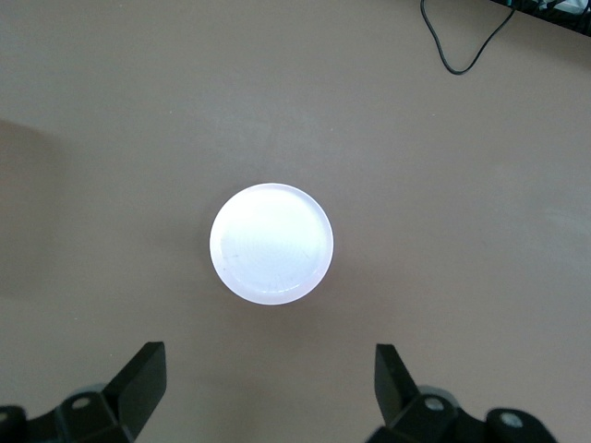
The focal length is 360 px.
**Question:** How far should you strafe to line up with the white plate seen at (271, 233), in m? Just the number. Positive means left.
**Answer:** +0.025

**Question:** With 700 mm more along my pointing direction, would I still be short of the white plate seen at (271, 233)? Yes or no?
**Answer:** No

